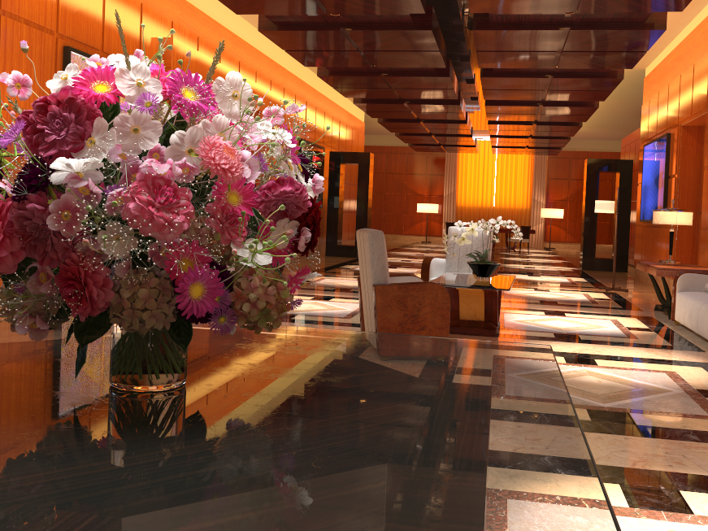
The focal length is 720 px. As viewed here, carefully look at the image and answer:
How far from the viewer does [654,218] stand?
865 cm

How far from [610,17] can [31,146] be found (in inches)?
312

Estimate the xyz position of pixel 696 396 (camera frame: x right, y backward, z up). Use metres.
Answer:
(2.20, -4.62, -0.84)

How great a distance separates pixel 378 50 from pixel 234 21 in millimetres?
3001

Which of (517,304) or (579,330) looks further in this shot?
(517,304)

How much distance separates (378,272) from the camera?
5.24 metres

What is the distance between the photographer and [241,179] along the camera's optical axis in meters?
1.19

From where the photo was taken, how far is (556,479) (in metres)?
0.97

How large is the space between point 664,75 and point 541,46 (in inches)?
175

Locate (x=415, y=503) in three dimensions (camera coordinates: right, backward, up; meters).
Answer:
(0.07, -0.88, -0.28)

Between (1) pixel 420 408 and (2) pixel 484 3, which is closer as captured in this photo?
(1) pixel 420 408

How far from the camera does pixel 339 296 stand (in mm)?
9256

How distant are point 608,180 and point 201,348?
88.9ft

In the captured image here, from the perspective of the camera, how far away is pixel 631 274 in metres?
15.3

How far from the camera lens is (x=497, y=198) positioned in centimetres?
2756

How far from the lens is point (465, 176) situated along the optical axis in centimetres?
2767

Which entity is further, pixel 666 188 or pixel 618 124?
pixel 618 124

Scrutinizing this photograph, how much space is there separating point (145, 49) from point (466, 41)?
608 centimetres

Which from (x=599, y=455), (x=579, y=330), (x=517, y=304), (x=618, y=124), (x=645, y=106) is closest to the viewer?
(x=599, y=455)

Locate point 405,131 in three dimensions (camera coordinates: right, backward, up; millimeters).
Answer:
(1361, -18964, 3565)

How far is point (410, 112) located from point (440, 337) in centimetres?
1384

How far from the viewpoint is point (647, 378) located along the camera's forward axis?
5.09 metres

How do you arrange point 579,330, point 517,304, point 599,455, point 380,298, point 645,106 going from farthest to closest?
point 645,106 → point 517,304 → point 579,330 → point 380,298 → point 599,455
